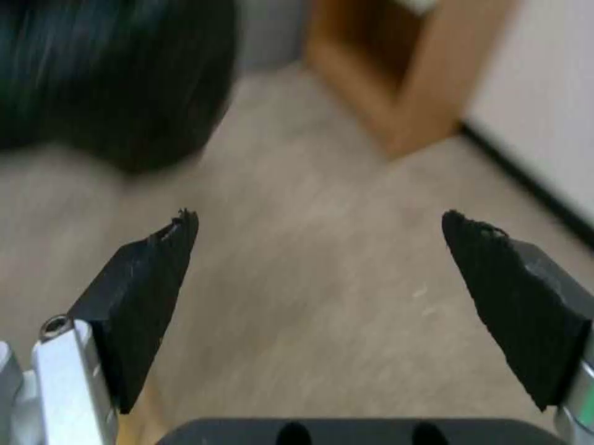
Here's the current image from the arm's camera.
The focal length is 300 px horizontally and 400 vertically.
Estimate the camera's range to the spot at (280, 145). (Unit: mm) Leave out the unit. 731
Quick one: depth of the spot at (364, 263) (mm)? Leave out the unit. 582
distance camera the spot at (316, 362)
(Unit: mm) Leave out the unit. 458
In this picture, how far from the camera is the spot at (433, 332) (mm)? Leave out the unit. 523
Roughly how far is the spot at (316, 362) from the spot at (247, 368) in the actual scene (mm)? Leave out the unit. 103
